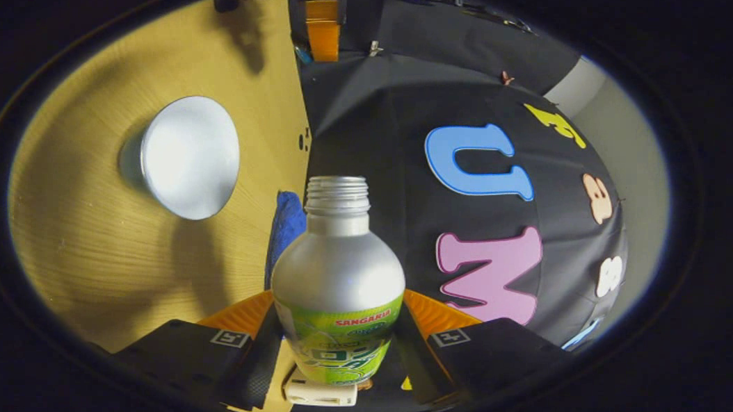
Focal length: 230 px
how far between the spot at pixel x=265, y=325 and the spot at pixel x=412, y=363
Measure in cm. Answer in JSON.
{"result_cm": 7.2}
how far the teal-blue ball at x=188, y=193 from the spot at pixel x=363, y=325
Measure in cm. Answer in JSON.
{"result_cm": null}
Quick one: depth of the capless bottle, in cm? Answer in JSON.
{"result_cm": 8.3}
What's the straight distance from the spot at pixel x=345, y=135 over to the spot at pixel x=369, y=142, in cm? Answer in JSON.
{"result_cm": 7.6}
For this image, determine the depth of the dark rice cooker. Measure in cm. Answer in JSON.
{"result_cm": null}
